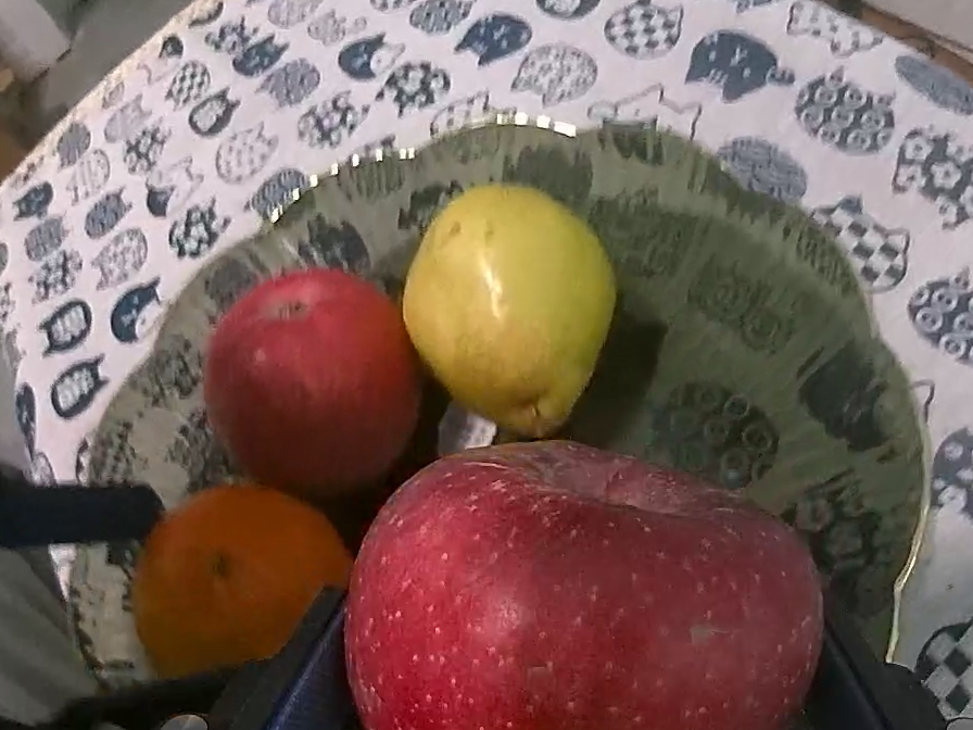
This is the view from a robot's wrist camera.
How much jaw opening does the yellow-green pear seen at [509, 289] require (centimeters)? approx. 6.1cm
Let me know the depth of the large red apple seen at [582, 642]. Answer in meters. approx. 0.072m
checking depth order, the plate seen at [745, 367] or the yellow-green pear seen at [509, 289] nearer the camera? the yellow-green pear
